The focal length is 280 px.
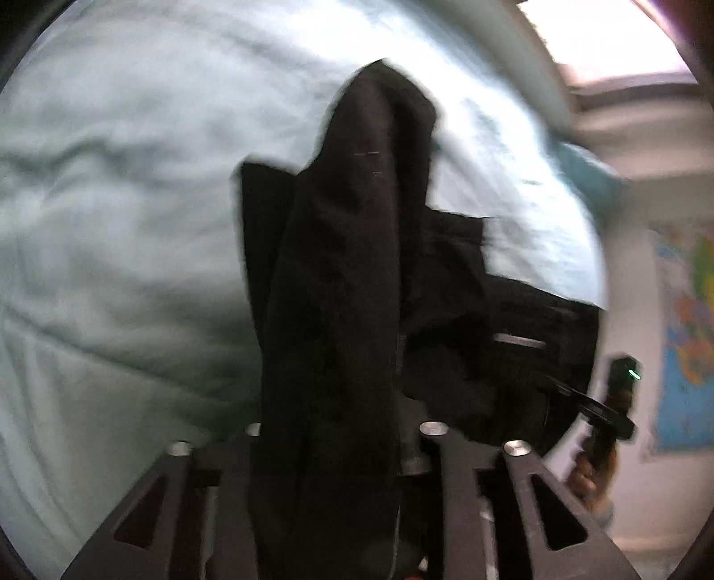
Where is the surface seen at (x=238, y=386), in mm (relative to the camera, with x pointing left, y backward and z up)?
(79, -174, -57)

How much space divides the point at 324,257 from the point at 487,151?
0.609 meters

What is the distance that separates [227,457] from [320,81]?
1.130ft

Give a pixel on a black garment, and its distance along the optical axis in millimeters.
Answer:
(339,312), 78 millimeters

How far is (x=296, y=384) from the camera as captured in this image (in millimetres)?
74

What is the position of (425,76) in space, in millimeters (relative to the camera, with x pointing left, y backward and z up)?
(-136, -372, 428)

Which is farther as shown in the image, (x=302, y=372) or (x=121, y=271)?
(x=121, y=271)

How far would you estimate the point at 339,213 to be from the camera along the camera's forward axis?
84mm

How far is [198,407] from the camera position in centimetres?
15.4

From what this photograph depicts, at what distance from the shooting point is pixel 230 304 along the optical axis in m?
0.177

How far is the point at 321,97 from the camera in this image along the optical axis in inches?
9.45

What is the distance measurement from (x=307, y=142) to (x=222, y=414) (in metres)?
0.247

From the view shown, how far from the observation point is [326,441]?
0.068 meters

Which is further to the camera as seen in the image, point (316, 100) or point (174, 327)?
point (316, 100)

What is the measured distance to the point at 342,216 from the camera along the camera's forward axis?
84mm

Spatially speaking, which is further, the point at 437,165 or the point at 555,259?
the point at 555,259

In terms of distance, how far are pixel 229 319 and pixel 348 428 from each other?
137mm

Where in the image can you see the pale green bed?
(112,223)

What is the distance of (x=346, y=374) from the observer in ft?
0.242
